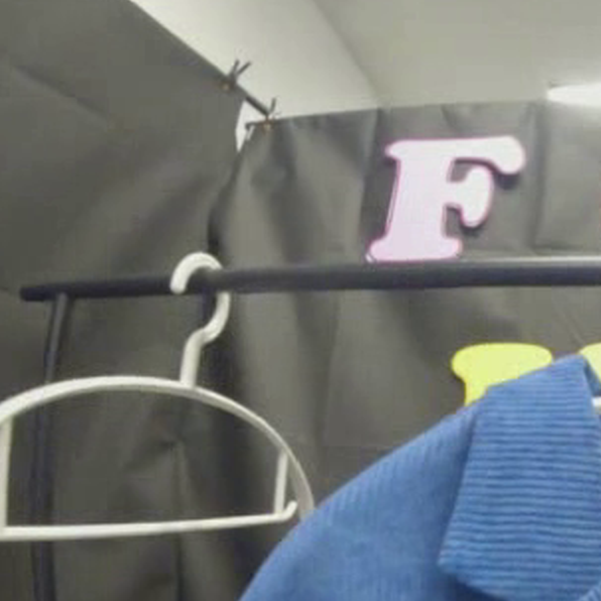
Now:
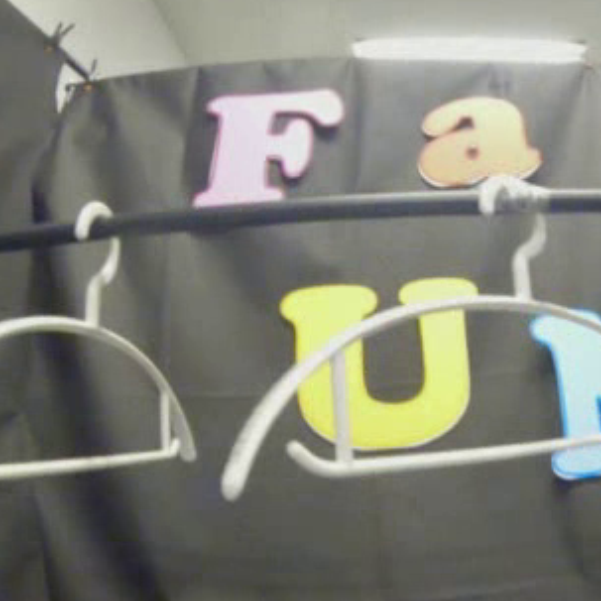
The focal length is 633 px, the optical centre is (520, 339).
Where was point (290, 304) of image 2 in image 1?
[462, 359]
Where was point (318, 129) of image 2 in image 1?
[498, 177]
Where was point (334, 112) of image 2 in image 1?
[514, 159]
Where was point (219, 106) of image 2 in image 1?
[397, 150]
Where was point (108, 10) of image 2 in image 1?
[291, 48]
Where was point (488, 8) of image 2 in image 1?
out of view
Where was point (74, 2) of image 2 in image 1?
[253, 39]
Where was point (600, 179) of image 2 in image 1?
out of view
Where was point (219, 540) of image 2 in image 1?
hidden
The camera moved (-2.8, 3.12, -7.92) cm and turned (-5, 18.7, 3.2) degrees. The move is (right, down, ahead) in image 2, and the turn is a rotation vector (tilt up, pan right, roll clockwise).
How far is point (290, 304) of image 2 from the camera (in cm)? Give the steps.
Match in image 1: (462, 359)
Lens distortion: too large to triangulate
Depth by eye ≈ 102.0 cm
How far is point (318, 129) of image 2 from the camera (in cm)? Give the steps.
Match in image 1: (498, 177)
Lens distortion: too large to triangulate
Depth by eye ≈ 113.7 cm
